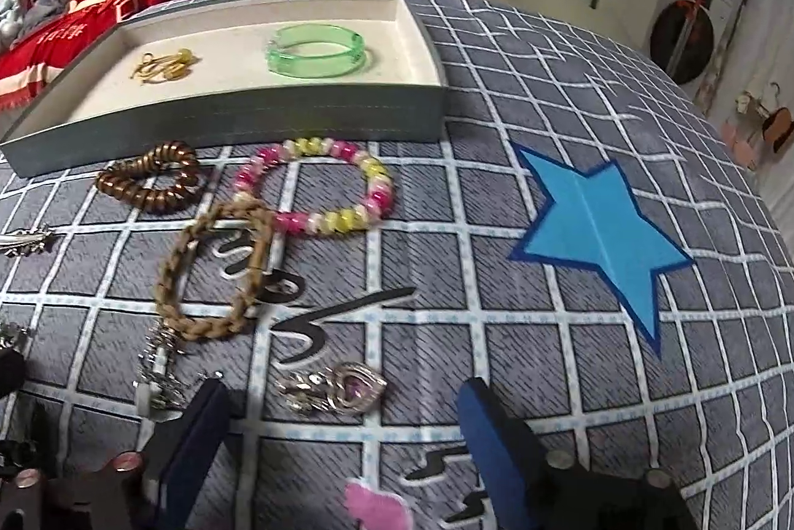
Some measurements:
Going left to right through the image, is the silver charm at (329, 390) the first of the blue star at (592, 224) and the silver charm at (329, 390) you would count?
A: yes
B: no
A

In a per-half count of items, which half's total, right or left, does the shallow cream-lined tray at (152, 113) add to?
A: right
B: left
B

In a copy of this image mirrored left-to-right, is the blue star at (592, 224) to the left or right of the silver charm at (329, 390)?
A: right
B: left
B

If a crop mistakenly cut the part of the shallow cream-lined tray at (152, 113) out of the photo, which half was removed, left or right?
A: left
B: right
A

